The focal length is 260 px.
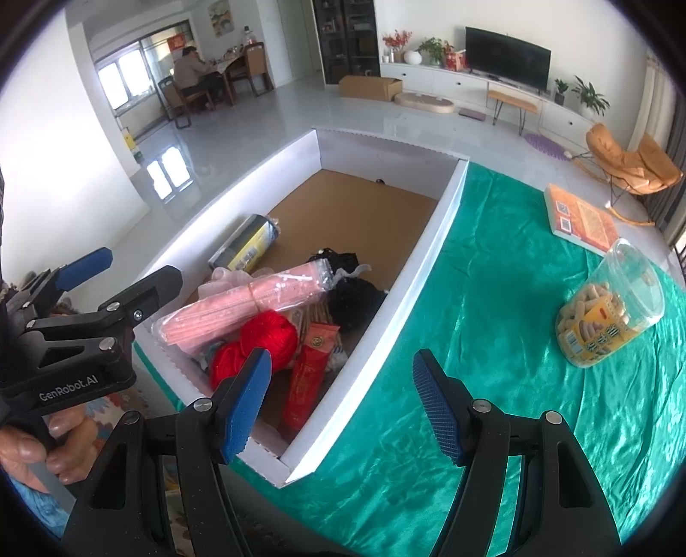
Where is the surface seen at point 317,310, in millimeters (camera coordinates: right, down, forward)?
(-22, 29, 287)

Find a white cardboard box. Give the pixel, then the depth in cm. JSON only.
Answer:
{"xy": [442, 223], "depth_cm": 27.6}

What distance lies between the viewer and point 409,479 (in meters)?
0.210

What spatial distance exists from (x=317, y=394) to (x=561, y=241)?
1.589 feet

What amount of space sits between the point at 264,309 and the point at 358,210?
0.856ft

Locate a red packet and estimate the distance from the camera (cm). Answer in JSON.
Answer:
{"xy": [309, 377], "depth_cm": 24.9}

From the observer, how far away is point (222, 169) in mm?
1768

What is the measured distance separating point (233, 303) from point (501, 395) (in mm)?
312

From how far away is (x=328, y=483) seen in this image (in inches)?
8.59

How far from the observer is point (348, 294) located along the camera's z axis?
0.286 metres

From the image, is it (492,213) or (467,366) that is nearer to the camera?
(467,366)

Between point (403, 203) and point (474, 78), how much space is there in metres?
2.456

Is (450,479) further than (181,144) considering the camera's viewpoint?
No

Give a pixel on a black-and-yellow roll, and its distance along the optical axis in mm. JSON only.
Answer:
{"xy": [249, 244], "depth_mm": 355}

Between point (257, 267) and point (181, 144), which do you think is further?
point (181, 144)

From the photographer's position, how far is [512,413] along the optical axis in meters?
0.229

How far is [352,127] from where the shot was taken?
6.097 feet

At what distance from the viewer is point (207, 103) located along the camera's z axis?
9.301 ft

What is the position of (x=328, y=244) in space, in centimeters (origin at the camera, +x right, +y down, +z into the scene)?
(-1.5, -6.0, 40.1)

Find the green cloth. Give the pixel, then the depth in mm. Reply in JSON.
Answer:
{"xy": [493, 343], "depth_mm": 281}

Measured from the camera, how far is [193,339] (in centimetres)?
23.6

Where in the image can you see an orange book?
(579,219)
